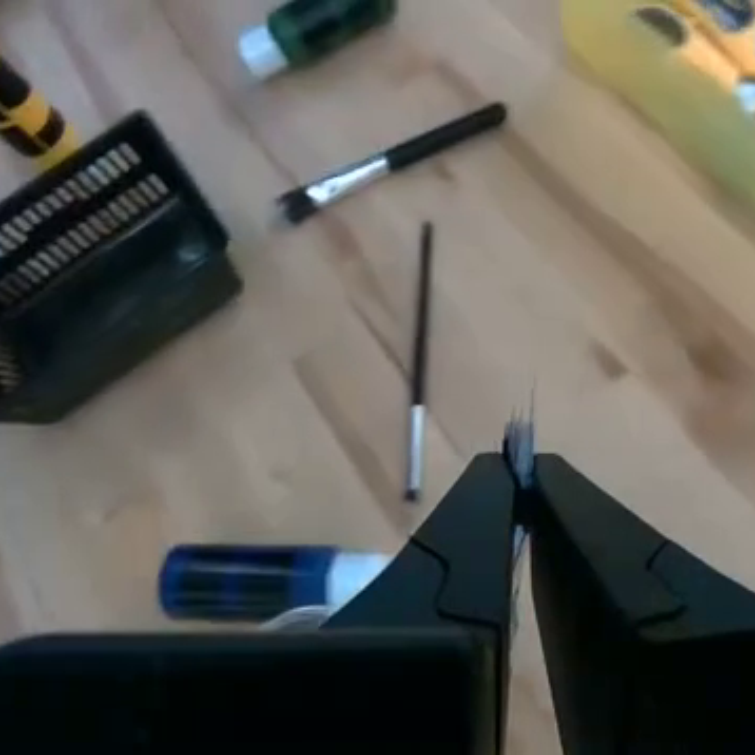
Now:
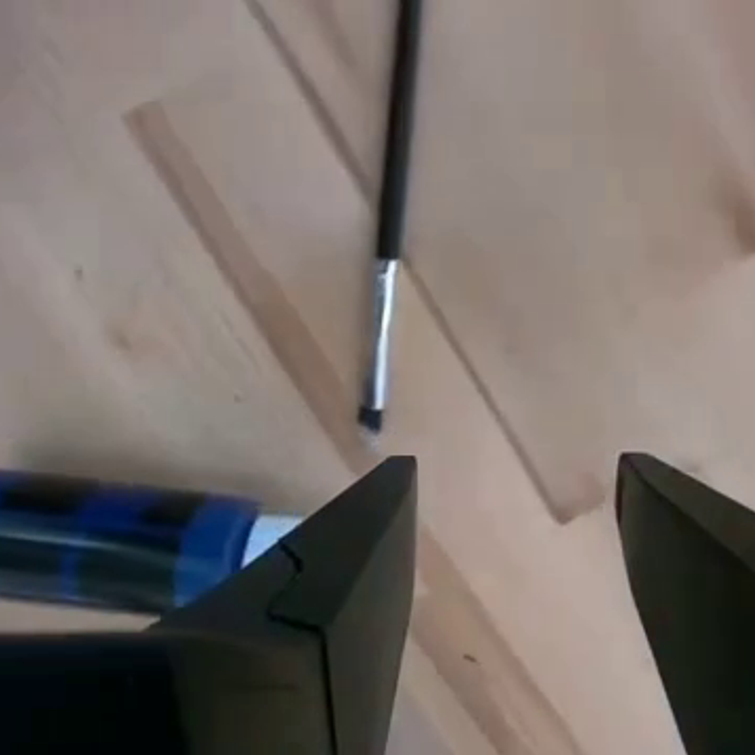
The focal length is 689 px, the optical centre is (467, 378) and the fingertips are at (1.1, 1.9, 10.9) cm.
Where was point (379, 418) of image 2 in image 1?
[414, 495]
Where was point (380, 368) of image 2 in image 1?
[415, 466]
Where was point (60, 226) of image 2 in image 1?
[252, 420]
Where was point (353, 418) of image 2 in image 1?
[399, 499]
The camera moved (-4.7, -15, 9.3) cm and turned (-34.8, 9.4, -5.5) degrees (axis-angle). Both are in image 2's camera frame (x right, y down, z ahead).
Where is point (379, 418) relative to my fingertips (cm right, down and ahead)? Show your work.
Same point in image 1: (414, 495)
Lens distortion: small
Corrected for the turn = (414, 495) rotated by (34.8, -9.4, 5.5) degrees = (294, 38)
Disparity in y = 38 - 418 = -380 px
Pixels from centre = 38 - 378 = -340 px
Depth = (focal length * move down - pixels from centre * move ahead) / disparity = (689 * (-15) - (-340) * 9.3) / (-380) = (-10335 - (-3162)) / (-380) = -7173 / (-380) = 18.9 cm
Right of the camera = (x - centre x) * depth / focal length = (379 - 467) * 18.9 / 689 = -2.4 cm
Down from the camera = (y - centre y) * depth / focal length = (418 - 378) * 18.9 / 689 = 1.1 cm
From the fingertips = (right, down, depth) - fingertips = (-2.4, 1.1, 18.9) - (1.1, 1.9, 10.9) = (-3.5, -0.8, 8.0) cm
Between the fingers? no
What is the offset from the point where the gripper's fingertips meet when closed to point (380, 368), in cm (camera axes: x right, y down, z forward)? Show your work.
Same point in image 1: (415, 466)
Lens distortion: small
Corrected for the turn = (415, 466) rotated by (34.8, -9.4, 5.5) degrees = (295, 1)
Disparity in y = 1 - 368 = -367 px
Pixels from centre = 1 - 378 = -377 px
Depth = (focal length * move down - pixels from centre * move ahead) / disparity = (689 * (-15) - (-377) * 9.3) / (-367) = (-10335 - (-3506.1)) / (-367) = -6828.9 / (-367) = 18.6 cm
Right of the camera = (x - centre x) * depth / focal length = (380 - 467) * 18.6 / 689 = -2.3 cm
Down from the camera = (y - centre y) * depth / focal length = (368 - 378) * 18.6 / 689 = -0.3 cm
From the fingertips = (right, down, depth) - fingertips = (-2.3, -0.3, 18.6) - (1.1, 1.9, 10.9) = (-3.4, -2.2, 7.7) cm
Between the fingers? no
